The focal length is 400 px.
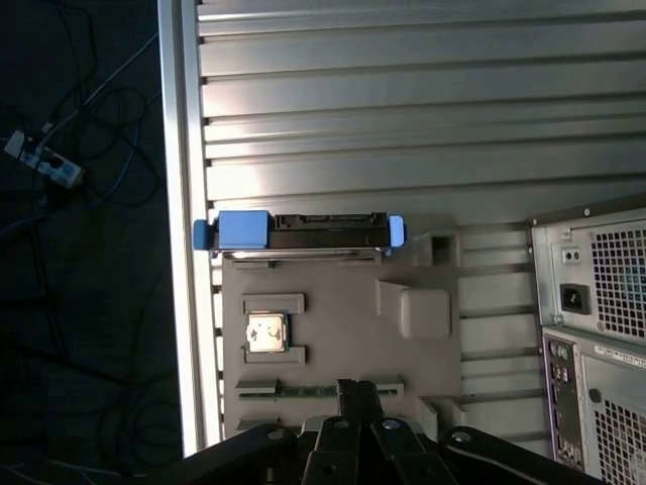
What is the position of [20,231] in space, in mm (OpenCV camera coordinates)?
(-899, -46, 1176)

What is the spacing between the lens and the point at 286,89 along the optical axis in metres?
0.378

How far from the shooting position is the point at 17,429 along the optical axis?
116.8 centimetres

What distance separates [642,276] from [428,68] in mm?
250

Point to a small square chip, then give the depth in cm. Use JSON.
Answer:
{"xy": [267, 331], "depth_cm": 35.2}

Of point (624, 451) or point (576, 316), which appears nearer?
point (624, 451)

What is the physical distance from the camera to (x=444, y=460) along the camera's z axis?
106 millimetres

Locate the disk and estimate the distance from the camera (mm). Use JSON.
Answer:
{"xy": [300, 230], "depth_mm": 220}

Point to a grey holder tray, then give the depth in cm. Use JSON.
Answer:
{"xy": [343, 314], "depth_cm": 36.6}

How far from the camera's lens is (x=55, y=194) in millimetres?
1175

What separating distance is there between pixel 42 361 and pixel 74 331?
127mm

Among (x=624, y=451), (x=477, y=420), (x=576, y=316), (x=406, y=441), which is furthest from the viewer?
(x=477, y=420)

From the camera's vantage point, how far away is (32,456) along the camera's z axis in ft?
3.839

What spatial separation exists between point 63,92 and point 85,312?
66.7 cm

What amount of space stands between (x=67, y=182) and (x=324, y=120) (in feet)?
3.573

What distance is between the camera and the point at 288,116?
0.379 m

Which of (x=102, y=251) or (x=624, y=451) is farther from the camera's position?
(x=102, y=251)

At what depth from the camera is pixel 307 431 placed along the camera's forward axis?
0.385ft

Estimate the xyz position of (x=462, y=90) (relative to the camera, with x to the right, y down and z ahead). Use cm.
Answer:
(13.4, -15.0, 38.0)

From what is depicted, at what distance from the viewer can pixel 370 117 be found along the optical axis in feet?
1.242

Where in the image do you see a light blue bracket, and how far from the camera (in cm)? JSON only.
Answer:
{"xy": [243, 230], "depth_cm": 21.4}
